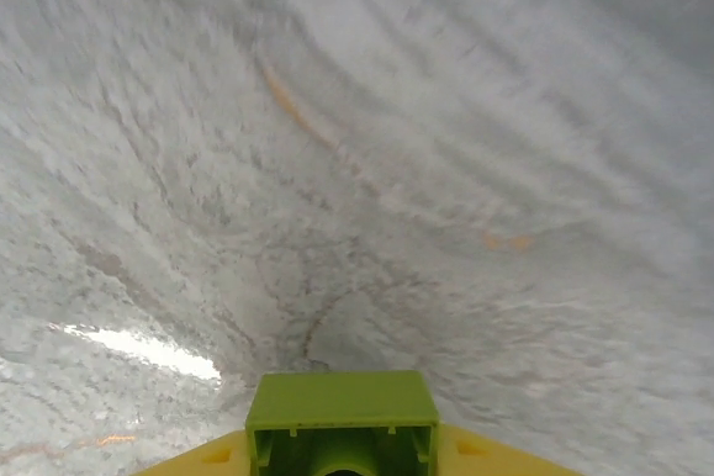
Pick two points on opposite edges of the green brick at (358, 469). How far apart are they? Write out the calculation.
True span ≈ 3.0 cm
Edge pixels: (252, 469), (434, 469)
Span in pixels = 434 − 252 = 182 px
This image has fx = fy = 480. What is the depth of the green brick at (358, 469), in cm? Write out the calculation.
Depth = focal length × true span ÷ span in pixels = 480 × 3.0 ÷ 182 = 7.9 cm
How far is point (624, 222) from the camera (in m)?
0.117
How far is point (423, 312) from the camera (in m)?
0.119
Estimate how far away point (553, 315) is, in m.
0.120
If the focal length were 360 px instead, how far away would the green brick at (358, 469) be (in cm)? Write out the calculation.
Depth = focal length × true span ÷ span in pixels = 360 × 3.0 ÷ 182 = 5.9 cm
